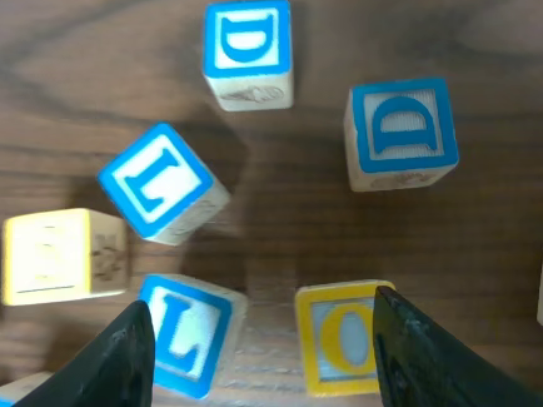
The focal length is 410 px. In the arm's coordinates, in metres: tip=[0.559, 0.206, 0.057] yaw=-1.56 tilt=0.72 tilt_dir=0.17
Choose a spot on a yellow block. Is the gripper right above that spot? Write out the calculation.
Yellow block: pixel (328, 303)
Going straight down, the gripper lands at: (272, 320)
Error right in the picture ≈ 0.019 m
Error up in the picture ≈ 0.007 m
Picture right, in the arm's axes = (cos(yaw), sin(yaw)) = (cos(-1.56), sin(-1.56)) = (0.011, -1.000)
Picture up, in the arm's axes = (-sin(yaw), cos(yaw)) = (1.000, 0.011)
Move = error right * picture right + error up * picture up = 0.019 * (0.011, -1.000) + 0.007 * (1.000, 0.011) = (0.007, -0.019) m
Target = tip + move = (0.559, 0.206) + (0.007, -0.019) = (0.566, 0.187) m
Length of the move = sqrt(0.007^2 + (-0.019)^2) = 0.02025 m
Lined up (within 0.02 m)? 0.02025 >= 0.02, so no
